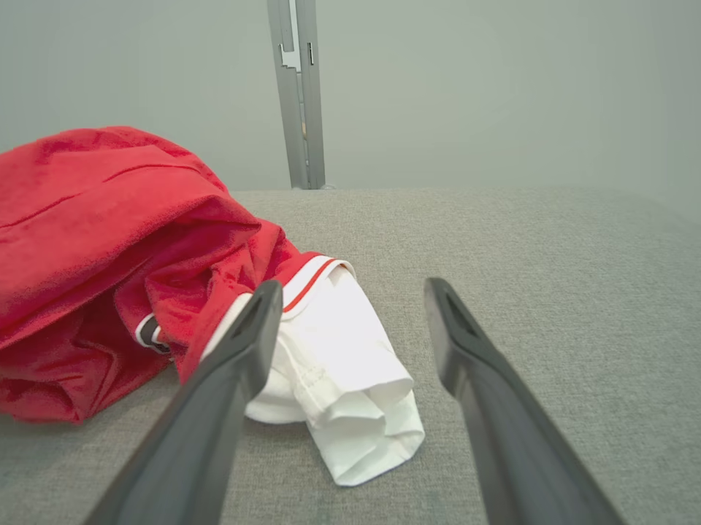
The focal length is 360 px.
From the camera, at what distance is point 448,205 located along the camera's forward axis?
0.40m

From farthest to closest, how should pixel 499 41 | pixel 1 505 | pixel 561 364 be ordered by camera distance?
pixel 499 41 → pixel 561 364 → pixel 1 505

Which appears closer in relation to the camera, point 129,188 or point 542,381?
point 129,188

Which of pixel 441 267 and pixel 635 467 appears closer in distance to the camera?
pixel 635 467

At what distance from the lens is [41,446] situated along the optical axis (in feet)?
0.58

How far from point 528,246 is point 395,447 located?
0.23 metres

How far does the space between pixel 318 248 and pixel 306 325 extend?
14.3 centimetres

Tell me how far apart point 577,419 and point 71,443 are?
26.3 centimetres

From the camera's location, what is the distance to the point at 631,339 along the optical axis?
0.23 m

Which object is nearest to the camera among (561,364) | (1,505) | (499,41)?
(1,505)

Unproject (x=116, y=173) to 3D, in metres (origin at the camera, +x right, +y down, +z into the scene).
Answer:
(-0.122, -0.047, 0.182)

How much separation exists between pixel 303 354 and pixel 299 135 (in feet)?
2.04

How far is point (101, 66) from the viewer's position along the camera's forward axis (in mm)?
619

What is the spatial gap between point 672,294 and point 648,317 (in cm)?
4.5

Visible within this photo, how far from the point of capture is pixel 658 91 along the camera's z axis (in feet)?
2.18

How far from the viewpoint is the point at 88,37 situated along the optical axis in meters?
0.59

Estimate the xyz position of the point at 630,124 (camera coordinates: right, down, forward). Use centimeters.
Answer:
(54.2, -26.8, 69.9)

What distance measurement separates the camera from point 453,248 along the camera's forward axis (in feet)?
1.04

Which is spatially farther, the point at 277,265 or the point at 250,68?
the point at 250,68

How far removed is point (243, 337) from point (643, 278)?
326 millimetres

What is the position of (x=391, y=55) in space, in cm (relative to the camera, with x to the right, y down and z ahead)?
(7.1, -36.7, 63.3)

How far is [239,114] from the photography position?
0.68 meters

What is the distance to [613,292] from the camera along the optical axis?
27.1 centimetres
